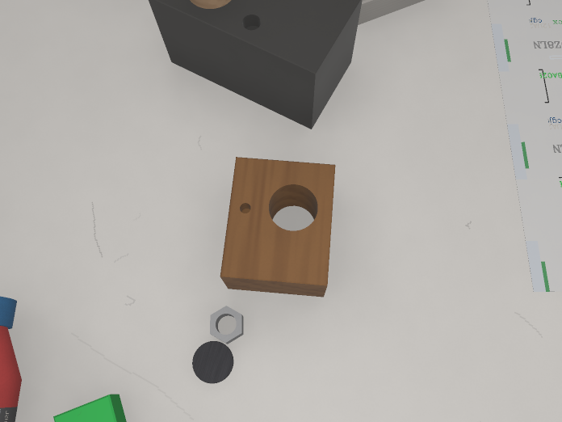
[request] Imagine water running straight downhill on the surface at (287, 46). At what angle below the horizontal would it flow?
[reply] 0 degrees
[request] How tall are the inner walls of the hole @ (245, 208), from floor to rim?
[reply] 8 mm
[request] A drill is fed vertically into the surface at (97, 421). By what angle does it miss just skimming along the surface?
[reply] 90 degrees
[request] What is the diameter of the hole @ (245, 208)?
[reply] 5 mm
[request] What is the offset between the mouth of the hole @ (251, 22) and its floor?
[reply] 8 mm
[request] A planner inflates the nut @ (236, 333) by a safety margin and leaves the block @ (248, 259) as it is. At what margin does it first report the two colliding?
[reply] 10 mm
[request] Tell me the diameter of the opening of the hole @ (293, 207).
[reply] 24 mm
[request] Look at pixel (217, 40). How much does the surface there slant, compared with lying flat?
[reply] 90 degrees
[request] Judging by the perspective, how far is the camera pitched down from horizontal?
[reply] 71 degrees
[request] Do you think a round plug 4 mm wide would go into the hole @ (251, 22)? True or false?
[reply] true
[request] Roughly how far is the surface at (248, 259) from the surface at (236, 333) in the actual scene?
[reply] 40 mm
